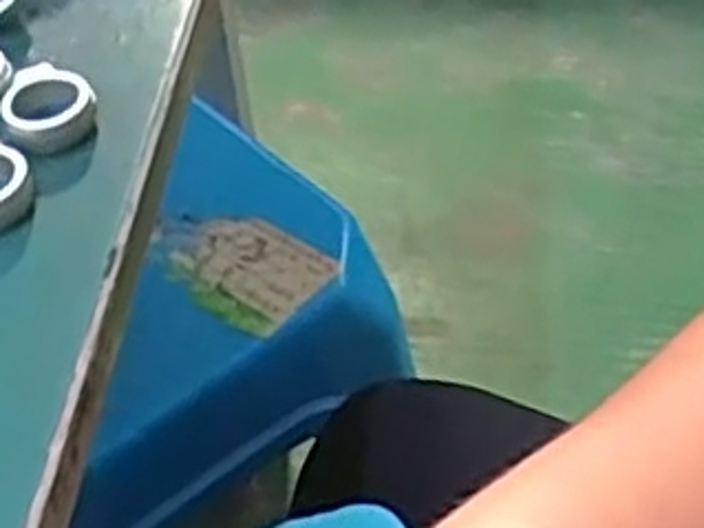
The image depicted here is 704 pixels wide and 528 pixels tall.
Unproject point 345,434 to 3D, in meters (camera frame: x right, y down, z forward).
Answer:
(-0.003, 0.078, 0.610)

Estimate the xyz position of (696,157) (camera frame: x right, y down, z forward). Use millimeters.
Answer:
(374, -115, 1390)

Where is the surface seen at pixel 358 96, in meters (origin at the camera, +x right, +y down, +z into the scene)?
(0.008, -0.193, 1.468)

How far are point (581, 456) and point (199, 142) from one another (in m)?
0.492

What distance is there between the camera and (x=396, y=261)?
129.2 centimetres

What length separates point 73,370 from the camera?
0.311m

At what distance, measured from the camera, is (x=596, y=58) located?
1510 mm

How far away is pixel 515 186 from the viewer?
1.373 metres

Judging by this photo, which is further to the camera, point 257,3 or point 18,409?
point 257,3

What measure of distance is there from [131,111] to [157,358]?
268 millimetres

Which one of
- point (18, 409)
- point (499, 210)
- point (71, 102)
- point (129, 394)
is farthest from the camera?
point (499, 210)

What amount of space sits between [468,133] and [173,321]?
33.11 inches

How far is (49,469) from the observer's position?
29.3 centimetres

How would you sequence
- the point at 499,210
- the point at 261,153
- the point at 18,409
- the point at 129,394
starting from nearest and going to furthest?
the point at 18,409, the point at 129,394, the point at 261,153, the point at 499,210

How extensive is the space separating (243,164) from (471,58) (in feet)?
2.836

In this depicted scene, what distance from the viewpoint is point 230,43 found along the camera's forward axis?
3.346ft

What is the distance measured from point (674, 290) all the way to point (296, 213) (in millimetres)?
696

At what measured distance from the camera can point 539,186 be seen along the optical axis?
1.377m

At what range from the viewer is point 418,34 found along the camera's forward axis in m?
1.555

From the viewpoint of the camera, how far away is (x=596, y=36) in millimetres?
1544

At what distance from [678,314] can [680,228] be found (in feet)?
0.341

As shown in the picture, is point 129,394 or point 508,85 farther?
point 508,85

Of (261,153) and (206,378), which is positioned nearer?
(206,378)
